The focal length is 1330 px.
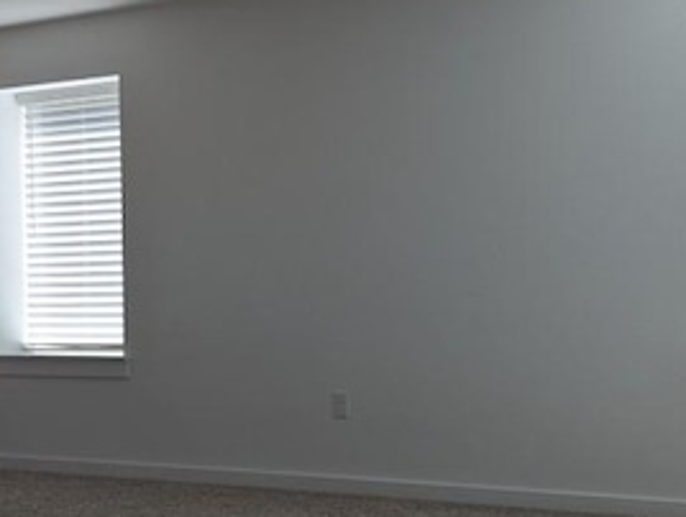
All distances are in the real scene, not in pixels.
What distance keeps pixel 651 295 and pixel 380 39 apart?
1.67 meters

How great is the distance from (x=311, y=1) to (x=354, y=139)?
27.4 inches

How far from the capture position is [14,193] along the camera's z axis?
23.6 ft

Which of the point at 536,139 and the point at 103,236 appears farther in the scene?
the point at 103,236

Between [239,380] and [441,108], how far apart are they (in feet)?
5.40

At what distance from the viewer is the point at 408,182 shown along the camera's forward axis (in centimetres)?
590

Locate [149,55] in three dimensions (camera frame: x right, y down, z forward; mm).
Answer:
(-976, -1027, 6631)

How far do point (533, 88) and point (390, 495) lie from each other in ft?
6.22

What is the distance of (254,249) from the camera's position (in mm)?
6333

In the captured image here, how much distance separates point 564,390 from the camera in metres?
5.54

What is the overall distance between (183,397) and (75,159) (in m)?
1.45

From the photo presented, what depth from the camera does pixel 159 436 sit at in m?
6.59

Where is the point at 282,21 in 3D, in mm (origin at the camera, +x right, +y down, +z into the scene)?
(-285, -1120, 6237)

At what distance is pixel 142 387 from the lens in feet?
21.8

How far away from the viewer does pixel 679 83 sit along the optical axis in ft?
17.3

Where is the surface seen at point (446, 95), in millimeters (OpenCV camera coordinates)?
(451, -711, 5801)

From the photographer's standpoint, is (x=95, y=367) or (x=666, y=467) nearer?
(x=666, y=467)

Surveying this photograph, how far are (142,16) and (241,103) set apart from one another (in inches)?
30.6

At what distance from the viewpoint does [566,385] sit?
553 centimetres

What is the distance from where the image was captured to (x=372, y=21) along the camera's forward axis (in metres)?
5.99

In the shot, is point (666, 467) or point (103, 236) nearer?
point (666, 467)
